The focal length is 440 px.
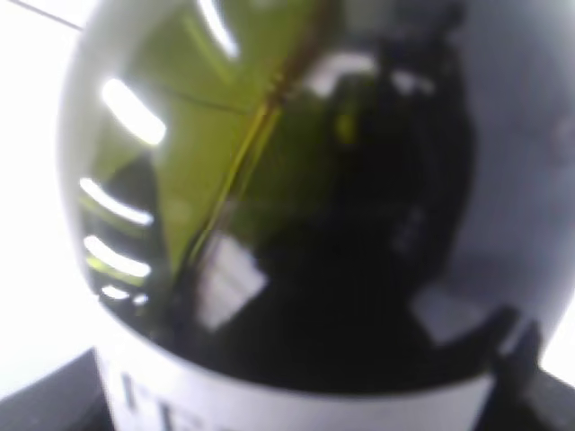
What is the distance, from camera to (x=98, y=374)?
0.079 metres

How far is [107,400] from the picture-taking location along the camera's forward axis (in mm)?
73

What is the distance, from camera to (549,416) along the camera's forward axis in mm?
64

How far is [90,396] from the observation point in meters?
0.071

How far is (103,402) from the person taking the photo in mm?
71

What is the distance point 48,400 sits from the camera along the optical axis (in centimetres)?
6.9
